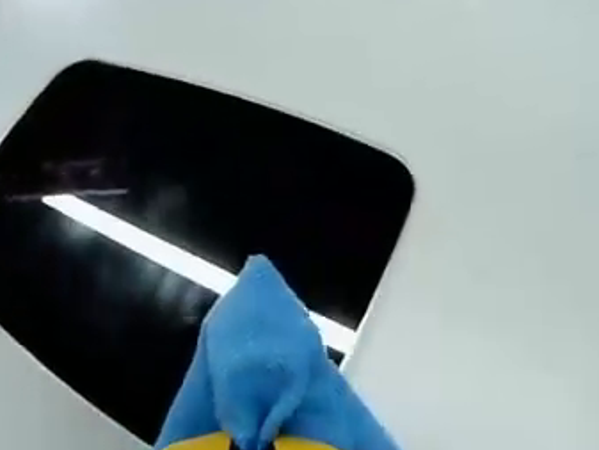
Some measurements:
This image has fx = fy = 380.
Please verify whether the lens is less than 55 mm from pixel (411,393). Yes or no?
no

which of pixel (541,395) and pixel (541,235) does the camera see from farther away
pixel (541,235)

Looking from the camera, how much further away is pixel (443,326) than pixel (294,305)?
30 mm

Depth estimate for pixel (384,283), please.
148 mm

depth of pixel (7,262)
144 mm

